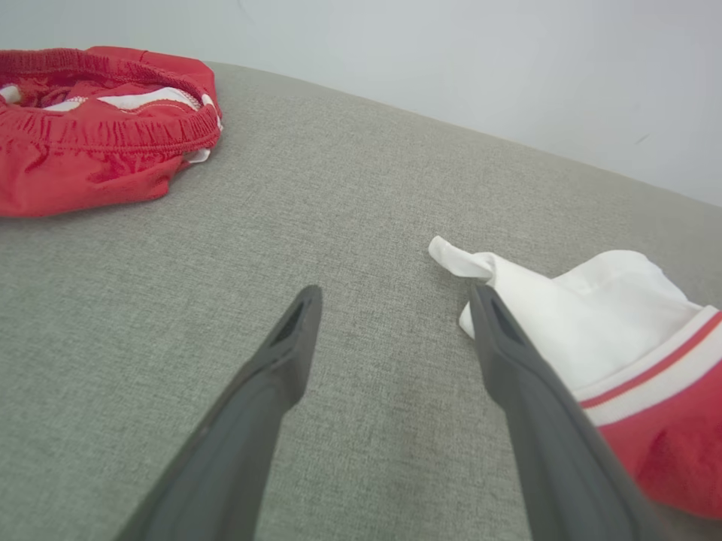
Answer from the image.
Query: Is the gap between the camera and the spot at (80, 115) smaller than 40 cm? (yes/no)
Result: Yes
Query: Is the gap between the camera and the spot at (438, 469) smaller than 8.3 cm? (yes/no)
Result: No
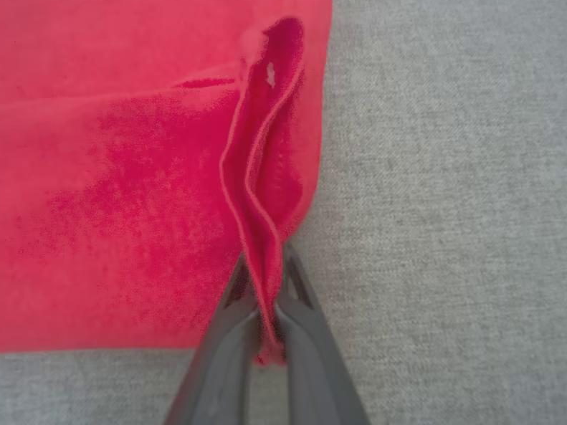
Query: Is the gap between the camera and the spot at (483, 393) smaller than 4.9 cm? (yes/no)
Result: No
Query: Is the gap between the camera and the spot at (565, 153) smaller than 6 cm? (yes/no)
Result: No
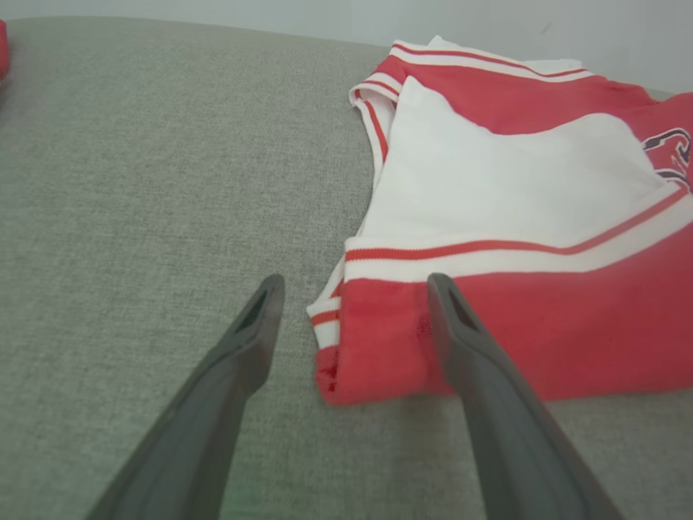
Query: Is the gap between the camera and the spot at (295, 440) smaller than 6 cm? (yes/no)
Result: No
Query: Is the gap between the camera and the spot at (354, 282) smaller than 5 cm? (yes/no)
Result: No
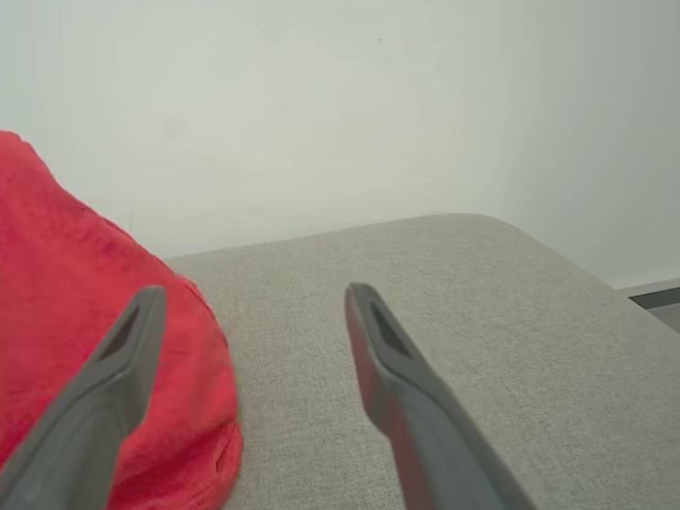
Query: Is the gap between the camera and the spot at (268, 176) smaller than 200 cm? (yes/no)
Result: Yes
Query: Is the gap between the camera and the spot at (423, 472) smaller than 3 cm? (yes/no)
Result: No
